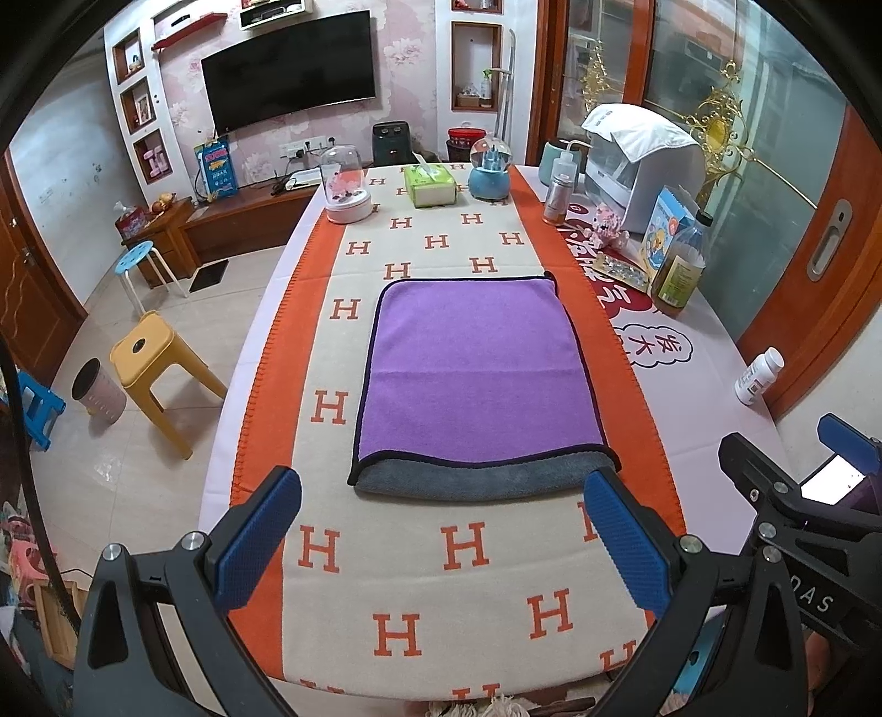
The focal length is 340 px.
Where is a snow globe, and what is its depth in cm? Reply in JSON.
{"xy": [347, 197], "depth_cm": 65.6}
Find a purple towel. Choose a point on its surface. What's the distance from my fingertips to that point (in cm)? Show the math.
Where the fingertips would meet: pixel (438, 461), depth ≈ 13.1 cm
Purple towel: pixel (476, 376), depth ≈ 42.6 cm
Ahead = object depth - fingertip depth = 42.6 - 13.1 = 29.5 cm
Right of the fingertips ≈ 4.6 cm
Down from the fingertips ≈ -3.0 cm
Total distance = sqrt(ahead^2 + right^2 + down^2) = sqrt(29.5^2 + 4.6^2 + (-3.0)^2) = 30.0 cm
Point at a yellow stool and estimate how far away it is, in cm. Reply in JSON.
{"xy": [151, 347], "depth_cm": 88.6}
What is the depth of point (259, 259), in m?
1.897
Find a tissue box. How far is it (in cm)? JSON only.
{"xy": [430, 185], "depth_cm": 66.4}
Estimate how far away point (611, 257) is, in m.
0.593
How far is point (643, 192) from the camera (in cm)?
56.2
